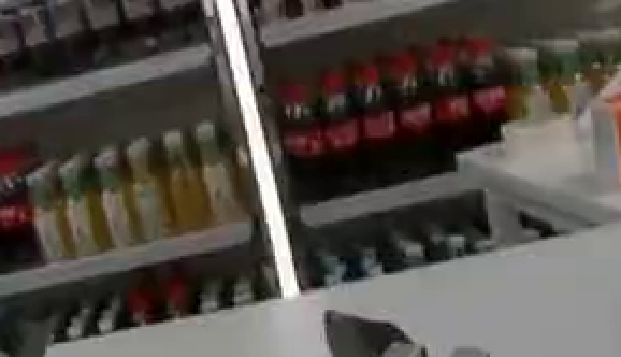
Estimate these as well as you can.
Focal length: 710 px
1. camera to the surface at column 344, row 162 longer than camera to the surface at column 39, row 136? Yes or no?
no
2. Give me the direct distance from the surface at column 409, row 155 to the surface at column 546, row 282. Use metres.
about 0.87m
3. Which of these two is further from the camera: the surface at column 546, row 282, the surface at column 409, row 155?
the surface at column 409, row 155
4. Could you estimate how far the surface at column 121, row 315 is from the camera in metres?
about 1.48m
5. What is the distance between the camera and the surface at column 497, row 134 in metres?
about 1.46m
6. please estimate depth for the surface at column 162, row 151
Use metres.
about 1.43m
